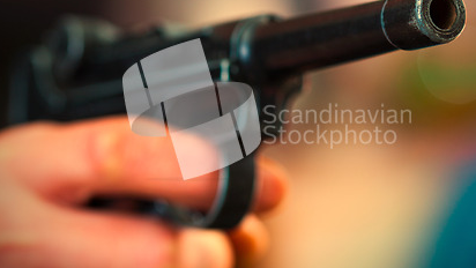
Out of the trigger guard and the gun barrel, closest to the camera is the gun barrel.
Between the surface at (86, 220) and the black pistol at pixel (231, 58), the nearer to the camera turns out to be the black pistol at pixel (231, 58).
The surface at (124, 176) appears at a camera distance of 26 centimetres.
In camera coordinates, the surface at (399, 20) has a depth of 19 centimetres.
